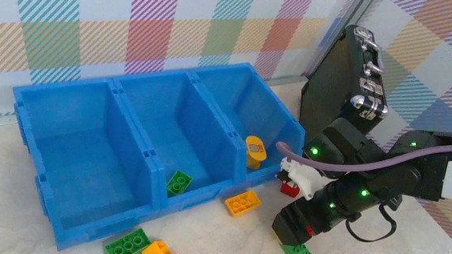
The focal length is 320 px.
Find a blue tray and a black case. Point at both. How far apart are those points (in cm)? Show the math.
Blue tray: at (107, 139), depth ≈ 58.8 cm
Black case: at (344, 87), depth ≈ 57.2 cm
Gap across the image ≈ 44.6 cm
Depth gap = 58.8 - 57.2 = 1.6 cm
Straight-line distance = √(gap across the image² + depth gap²) = √(44.6² + 1.6²) = 44.6 cm
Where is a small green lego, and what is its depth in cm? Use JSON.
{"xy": [119, 251], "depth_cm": 46.7}
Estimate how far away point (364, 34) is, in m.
0.656
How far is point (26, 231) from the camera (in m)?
0.460
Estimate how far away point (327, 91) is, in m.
0.652
